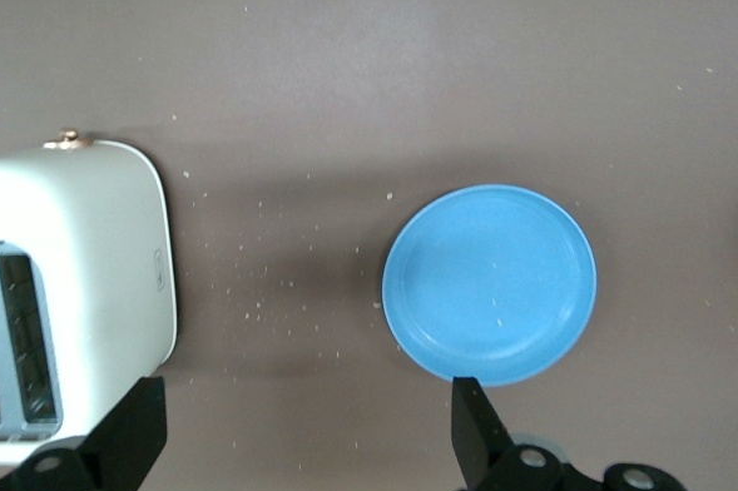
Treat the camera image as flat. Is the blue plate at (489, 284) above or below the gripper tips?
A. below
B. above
B.
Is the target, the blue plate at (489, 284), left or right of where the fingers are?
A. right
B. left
A.
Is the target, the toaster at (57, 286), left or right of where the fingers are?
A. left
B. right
A.
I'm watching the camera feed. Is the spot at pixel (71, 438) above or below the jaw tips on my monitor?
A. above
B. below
B.
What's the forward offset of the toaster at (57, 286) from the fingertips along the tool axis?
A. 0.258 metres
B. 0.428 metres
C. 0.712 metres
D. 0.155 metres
D.
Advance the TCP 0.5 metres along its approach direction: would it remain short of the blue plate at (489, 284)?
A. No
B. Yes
A.
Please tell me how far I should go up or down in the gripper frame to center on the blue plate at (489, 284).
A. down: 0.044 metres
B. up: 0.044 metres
A.
